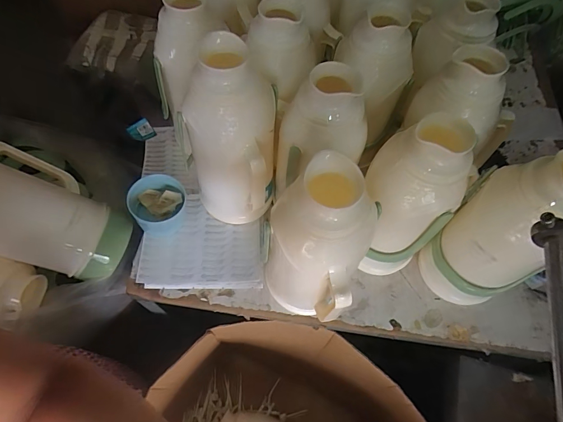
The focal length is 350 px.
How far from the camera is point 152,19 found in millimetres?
1414

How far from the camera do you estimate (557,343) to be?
234 mm

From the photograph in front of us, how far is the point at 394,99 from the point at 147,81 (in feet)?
3.386

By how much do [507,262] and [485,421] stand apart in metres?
0.322

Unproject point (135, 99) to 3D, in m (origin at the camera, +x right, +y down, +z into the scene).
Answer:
(-0.584, -0.448, 1.419)

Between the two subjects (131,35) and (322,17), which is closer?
(322,17)

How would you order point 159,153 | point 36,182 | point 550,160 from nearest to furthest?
point 550,160 → point 36,182 → point 159,153

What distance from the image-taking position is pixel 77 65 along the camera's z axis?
1.391 metres

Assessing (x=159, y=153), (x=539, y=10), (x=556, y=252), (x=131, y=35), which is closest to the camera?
(x=556, y=252)

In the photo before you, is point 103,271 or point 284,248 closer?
point 284,248

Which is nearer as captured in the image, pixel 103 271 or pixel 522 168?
pixel 522 168

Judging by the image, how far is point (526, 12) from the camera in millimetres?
995

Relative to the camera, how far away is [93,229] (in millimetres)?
672

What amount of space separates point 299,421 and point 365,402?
227mm

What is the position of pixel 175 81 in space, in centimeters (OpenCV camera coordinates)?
(-20.2, -24.5, 67.1)

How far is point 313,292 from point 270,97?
0.307 meters

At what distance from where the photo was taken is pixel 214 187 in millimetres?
686

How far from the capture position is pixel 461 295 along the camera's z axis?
27.41 inches

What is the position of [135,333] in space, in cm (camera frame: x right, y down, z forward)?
(-38.0, 32.1, 92.4)

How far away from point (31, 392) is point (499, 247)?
594 millimetres

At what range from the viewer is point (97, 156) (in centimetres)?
97.5

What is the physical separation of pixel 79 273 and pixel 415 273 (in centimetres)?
65.8

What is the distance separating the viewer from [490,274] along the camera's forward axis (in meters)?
0.577
